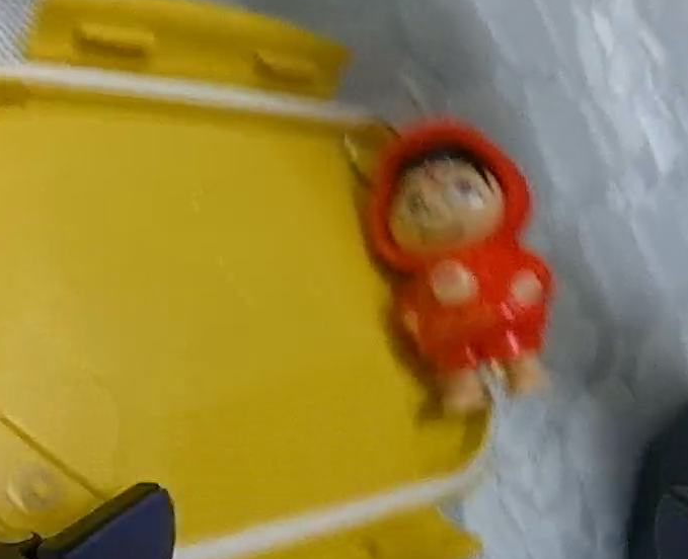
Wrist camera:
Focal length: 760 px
Which is the closer of the two, point (x=85, y=272) or point (x=640, y=535)?
Point (x=85, y=272)
Which is nearer to us in this shot, point (x=629, y=14) or point (x=62, y=441)?
Point (x=62, y=441)
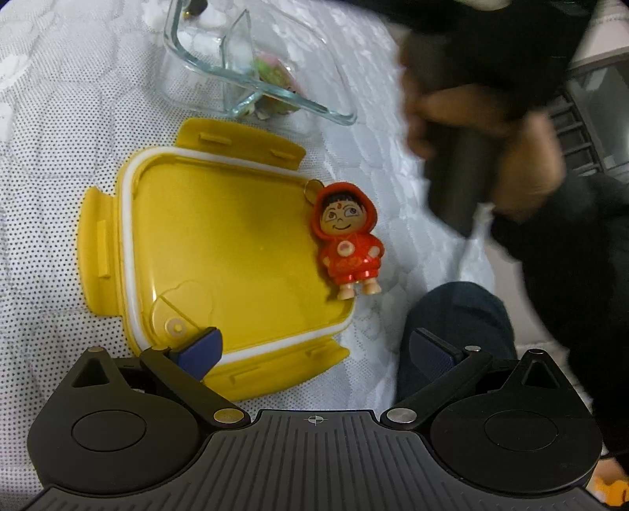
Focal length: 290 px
Which is the closer of the two, point (x=140, y=301) or point (x=379, y=261)?
Point (x=140, y=301)
Which is nearer to us in this shot, point (x=265, y=190) or point (x=462, y=341)?
Point (x=265, y=190)
